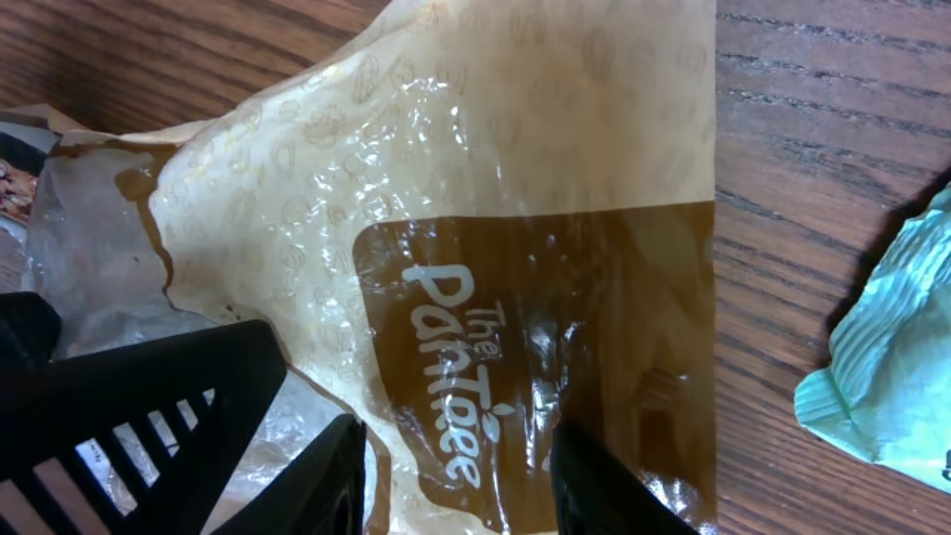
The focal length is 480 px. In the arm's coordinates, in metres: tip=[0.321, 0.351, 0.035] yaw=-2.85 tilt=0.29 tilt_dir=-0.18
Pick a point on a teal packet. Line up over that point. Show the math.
Teal packet: pixel (872, 400)
Where the gripper would land: (493, 388)
Error right in the image ≈ 0.076 m
Error up in the image ≈ 0.007 m, after correcting for the viewing angle (in raw pixels, the point is below the landing spot)
Image right, in the arm's axes = (cos(yaw), sin(yaw)) = (cos(-2.85), sin(-2.85)) = (-0.958, -0.287)
Image up, in the arm's axes = (-sin(yaw), cos(yaw)) = (0.287, -0.958)
Move = error right × image right + error up × image up = 0.076 × (-0.958, -0.287) + 0.007 × (0.287, -0.958) = (-0.071, -0.029) m
New position = tip + move = (0.321, 0.351) + (-0.071, -0.029) = (0.250, 0.322) m
Length of the move = √((-0.071)² + (-0.029)²) = 0.077 m
Lined up before the move (within 0.02 m)? 0.077 ≥ 0.02, so no
